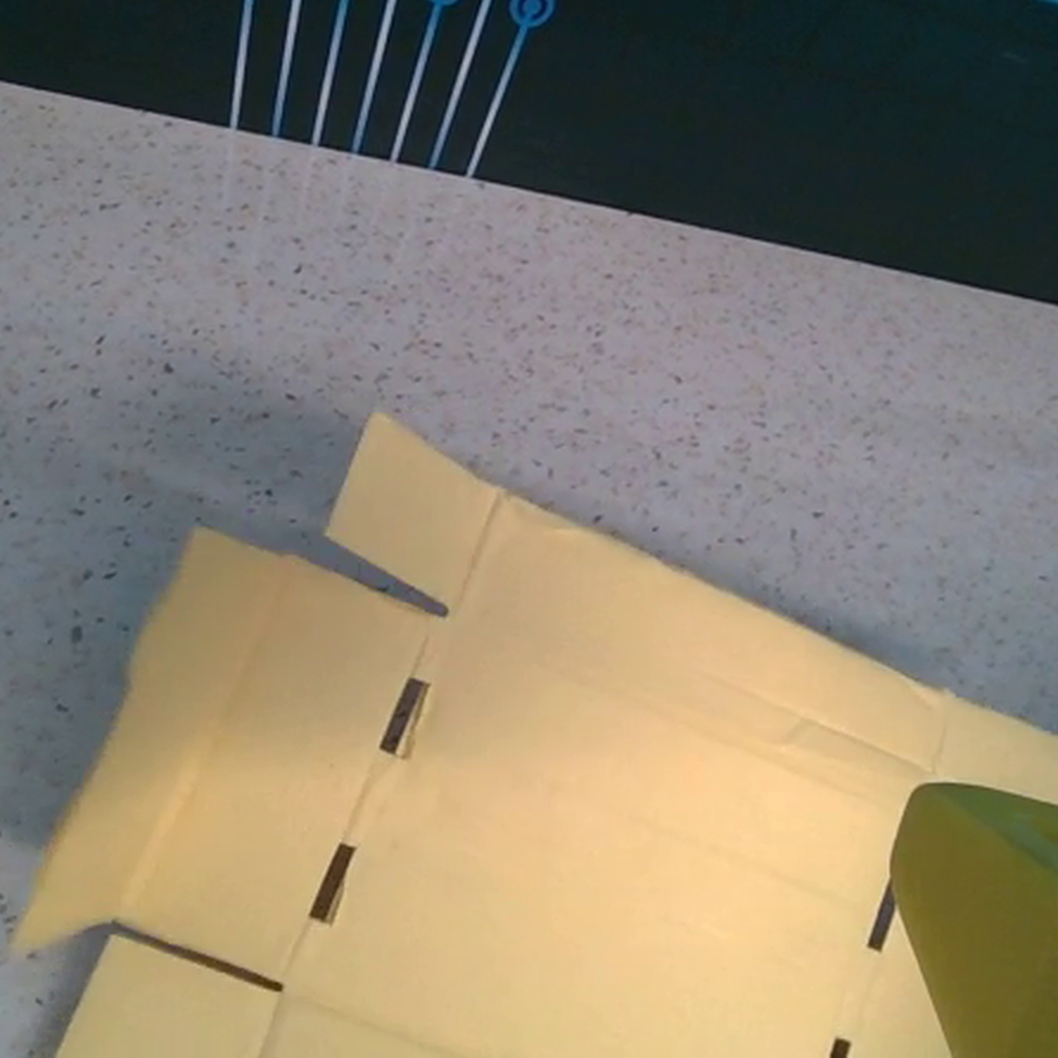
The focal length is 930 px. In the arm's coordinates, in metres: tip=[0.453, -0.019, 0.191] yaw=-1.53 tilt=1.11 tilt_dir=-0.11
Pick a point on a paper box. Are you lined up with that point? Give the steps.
Paper box: at (575, 814)
Going straight down, the gripper lands at: (242, 1005)
Gap right in the picture: about 0.078 m
Gap up in the picture: about 0.044 m
Picture right, in the arm's axes = (cos(yaw), sin(yaw)) = (cos(-1.53), sin(-1.53)) = (0.041, -0.999)
Picture up, in the arm's axes = (-sin(yaw), cos(yaw)) = (0.999, 0.041)
Move = gap right * picture right + gap up * picture up = 0.078 * (0.041, -0.999) + 0.044 * (0.999, 0.041) = (0.047, -0.076) m
New position = tip + move = (0.453, -0.019) + (0.047, -0.076) = (0.500, -0.095) m
Distance to move = sqrt(0.047^2 + (-0.076)^2) = 0.089 m
Lined up (within 0.02 m)? 0.089 >= 0.02, so no
